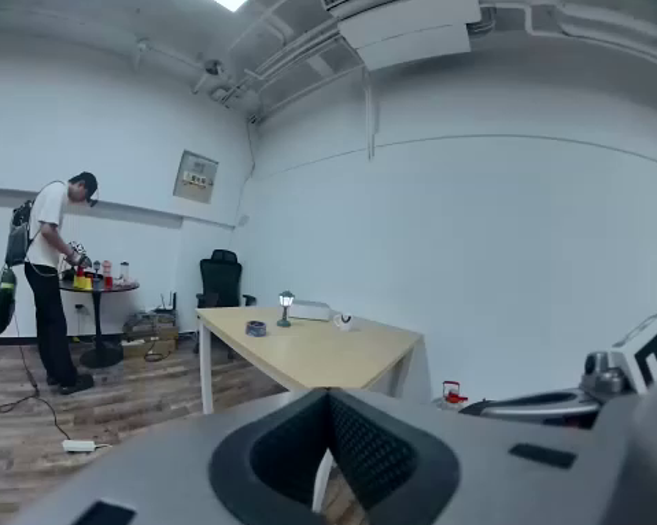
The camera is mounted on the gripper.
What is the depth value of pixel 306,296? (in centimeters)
Pixel 306,296 sits about 184.3 centimeters away.

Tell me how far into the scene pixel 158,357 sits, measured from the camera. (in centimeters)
Around 155.0 centimeters.

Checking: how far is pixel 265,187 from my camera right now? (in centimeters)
Estimated at 242.7 centimeters.

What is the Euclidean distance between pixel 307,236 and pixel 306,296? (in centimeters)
roughly 55.7 centimeters

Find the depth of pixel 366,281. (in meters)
Close to 1.509 meters.

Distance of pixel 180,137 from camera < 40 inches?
nope

